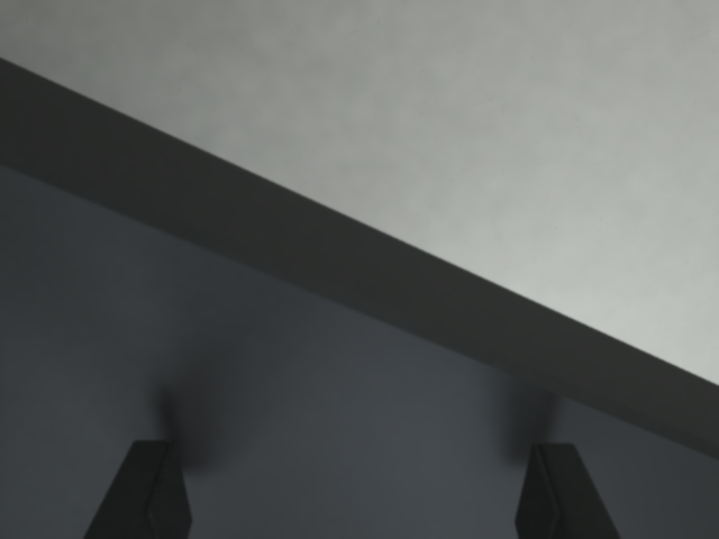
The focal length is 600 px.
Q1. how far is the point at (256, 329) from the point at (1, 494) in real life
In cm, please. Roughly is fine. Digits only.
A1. 7

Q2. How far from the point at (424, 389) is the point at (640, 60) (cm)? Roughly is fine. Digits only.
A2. 91

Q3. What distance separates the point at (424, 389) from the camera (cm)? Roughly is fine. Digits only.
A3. 11

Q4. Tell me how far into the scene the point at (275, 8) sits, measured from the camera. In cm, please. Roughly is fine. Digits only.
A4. 81

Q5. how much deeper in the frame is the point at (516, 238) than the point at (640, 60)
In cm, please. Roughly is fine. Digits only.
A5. 16

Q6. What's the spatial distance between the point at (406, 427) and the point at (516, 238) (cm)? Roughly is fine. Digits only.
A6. 94

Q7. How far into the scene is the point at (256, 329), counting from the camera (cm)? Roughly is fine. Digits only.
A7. 10

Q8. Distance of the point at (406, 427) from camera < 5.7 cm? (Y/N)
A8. N

